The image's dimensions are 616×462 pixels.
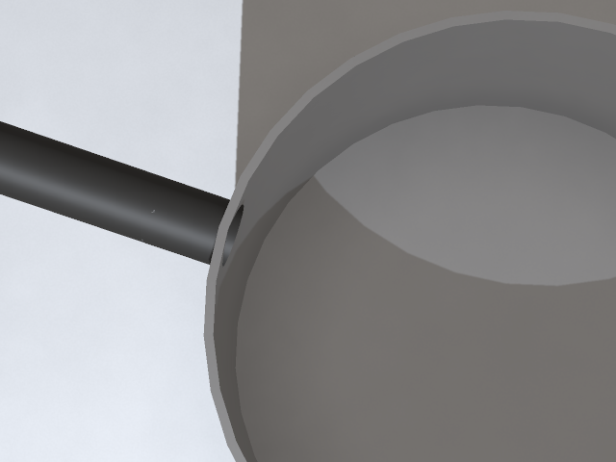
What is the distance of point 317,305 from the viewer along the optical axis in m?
0.748

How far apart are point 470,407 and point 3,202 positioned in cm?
18.9

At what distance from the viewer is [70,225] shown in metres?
0.757

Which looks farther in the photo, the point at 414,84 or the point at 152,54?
the point at 152,54

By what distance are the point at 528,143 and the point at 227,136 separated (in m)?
0.112

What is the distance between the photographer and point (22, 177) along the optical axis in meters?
0.632

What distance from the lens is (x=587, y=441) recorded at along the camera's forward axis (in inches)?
29.13

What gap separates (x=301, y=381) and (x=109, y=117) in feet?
0.403

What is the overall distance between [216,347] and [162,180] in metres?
0.055

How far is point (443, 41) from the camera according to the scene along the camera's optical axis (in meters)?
0.665

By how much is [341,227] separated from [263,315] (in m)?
0.043

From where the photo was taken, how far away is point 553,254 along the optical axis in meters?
0.751

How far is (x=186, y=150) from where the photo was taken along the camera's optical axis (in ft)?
2.497

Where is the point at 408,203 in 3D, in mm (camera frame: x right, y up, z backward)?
(37, 10, -754)

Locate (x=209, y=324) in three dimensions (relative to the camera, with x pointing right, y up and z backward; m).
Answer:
(-0.031, -0.029, -0.635)

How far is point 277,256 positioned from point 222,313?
0.273 ft

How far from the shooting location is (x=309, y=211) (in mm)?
753

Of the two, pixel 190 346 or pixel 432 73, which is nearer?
pixel 432 73

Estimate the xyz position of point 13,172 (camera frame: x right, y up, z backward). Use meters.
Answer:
(-0.091, 0.018, -0.632)

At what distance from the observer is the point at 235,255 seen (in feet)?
2.239
